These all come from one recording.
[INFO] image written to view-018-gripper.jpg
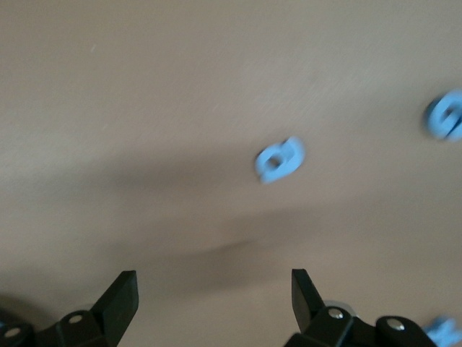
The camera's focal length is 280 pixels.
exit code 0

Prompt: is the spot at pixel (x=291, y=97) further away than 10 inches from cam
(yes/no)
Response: No.

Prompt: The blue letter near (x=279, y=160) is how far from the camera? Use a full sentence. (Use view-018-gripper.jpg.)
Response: The camera's distance to the blue letter near (x=279, y=160) comes out to 8.2 inches.

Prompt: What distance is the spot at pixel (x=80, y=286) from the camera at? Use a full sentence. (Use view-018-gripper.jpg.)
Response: The camera sees the spot at pixel (x=80, y=286) at a depth of 9.1 inches.

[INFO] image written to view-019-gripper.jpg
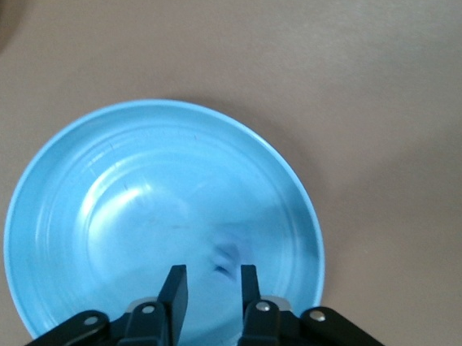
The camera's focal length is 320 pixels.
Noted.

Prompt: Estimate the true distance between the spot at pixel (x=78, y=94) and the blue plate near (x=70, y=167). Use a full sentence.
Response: The estimated distance from the blue plate near (x=70, y=167) to the spot at pixel (x=78, y=94) is 2.0 inches.

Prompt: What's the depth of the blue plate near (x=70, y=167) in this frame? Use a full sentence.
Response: The depth of the blue plate near (x=70, y=167) is 7.9 inches.

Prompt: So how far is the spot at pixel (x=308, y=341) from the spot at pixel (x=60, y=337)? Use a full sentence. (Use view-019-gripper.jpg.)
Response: Taking depth into account, the spot at pixel (x=308, y=341) and the spot at pixel (x=60, y=337) are 3.2 inches apart.

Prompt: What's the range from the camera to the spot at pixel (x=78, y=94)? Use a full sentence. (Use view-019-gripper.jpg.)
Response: The camera is separated from the spot at pixel (x=78, y=94) by 8.3 inches.

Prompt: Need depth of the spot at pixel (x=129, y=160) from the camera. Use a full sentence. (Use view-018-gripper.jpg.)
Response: The estimated depth of the spot at pixel (x=129, y=160) from the camera is 8.4 inches.

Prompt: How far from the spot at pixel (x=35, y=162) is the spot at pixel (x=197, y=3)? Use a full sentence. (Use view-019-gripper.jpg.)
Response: Measured point to point, the spot at pixel (x=197, y=3) and the spot at pixel (x=35, y=162) are 5.5 inches apart.

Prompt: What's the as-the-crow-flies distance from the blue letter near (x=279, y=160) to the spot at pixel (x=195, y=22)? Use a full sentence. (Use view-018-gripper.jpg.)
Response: In the real scene, the blue letter near (x=279, y=160) and the spot at pixel (x=195, y=22) are separated by 4.6 inches, point to point.

